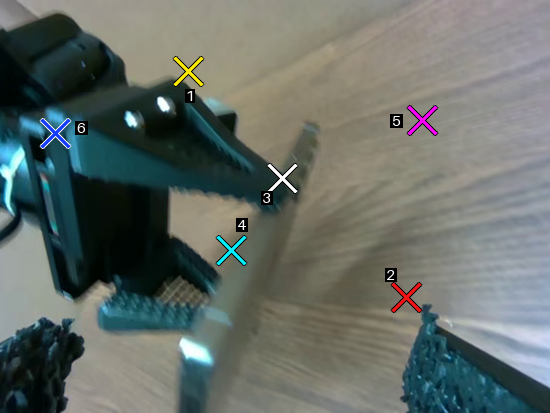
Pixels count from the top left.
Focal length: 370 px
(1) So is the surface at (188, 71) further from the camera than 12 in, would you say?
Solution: yes
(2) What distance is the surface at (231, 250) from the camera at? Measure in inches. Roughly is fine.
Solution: 19 in
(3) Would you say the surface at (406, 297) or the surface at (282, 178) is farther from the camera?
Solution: the surface at (406, 297)
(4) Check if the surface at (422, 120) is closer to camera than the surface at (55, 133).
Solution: no
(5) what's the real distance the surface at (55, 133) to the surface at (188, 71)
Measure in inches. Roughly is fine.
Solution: 23 in
